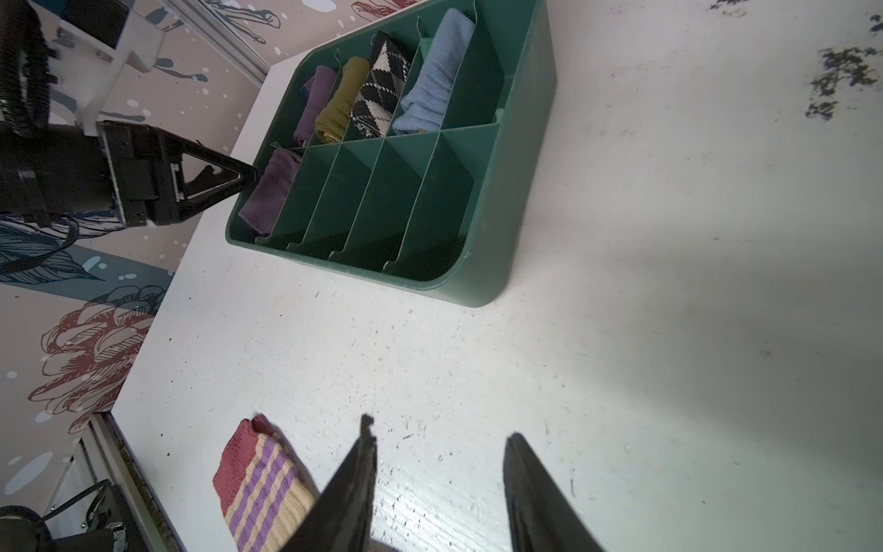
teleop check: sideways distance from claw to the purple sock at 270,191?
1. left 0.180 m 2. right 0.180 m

1. left 0.180 m

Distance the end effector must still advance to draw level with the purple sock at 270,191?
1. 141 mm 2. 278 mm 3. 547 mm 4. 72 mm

2. 278 mm

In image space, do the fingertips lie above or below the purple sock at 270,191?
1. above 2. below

2. below

